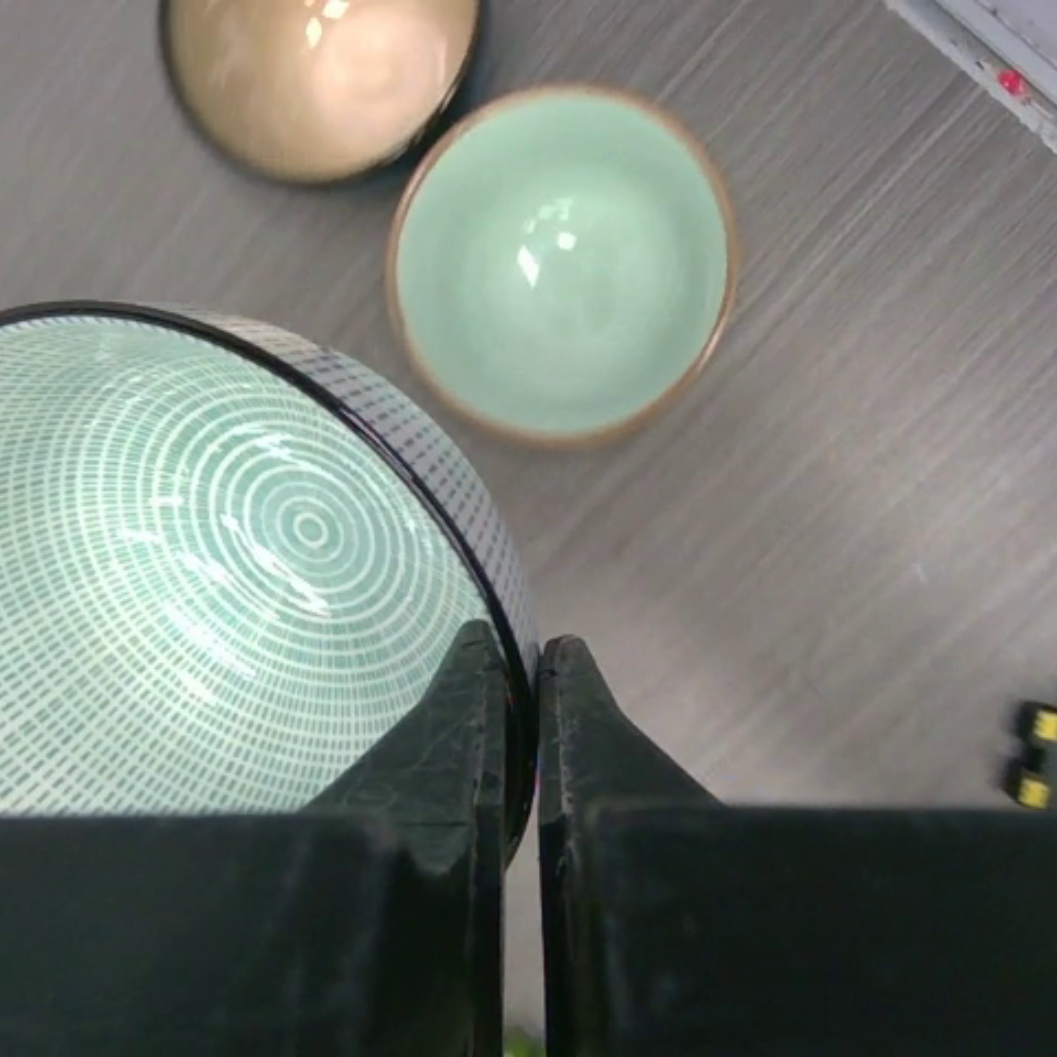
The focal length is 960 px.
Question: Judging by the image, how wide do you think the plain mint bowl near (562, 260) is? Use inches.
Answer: Something like 4.5 in.

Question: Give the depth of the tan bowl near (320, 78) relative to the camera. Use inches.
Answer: 15.1 in, roughly.

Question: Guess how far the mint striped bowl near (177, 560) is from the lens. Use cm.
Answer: Approximately 17.3 cm.

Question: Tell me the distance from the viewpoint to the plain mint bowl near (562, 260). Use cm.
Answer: Estimated at 33.4 cm.

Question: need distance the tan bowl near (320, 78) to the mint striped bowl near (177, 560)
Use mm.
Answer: Roughly 287 mm in a straight line.

